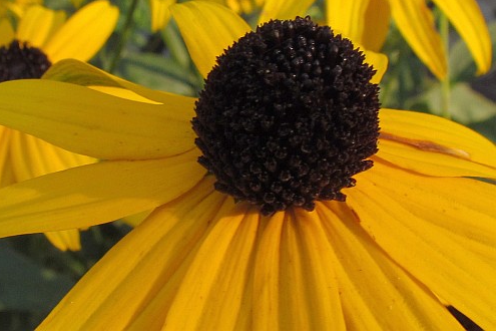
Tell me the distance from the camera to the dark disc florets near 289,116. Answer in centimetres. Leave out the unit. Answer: 10.2
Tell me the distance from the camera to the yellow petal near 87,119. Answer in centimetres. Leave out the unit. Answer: 10.7
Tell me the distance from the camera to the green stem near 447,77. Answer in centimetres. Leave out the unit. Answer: 15.1
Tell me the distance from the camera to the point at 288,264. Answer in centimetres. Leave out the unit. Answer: 10.0
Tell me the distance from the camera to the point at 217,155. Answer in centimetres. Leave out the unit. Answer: 10.4
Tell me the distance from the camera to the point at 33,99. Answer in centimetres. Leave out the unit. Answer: 10.7
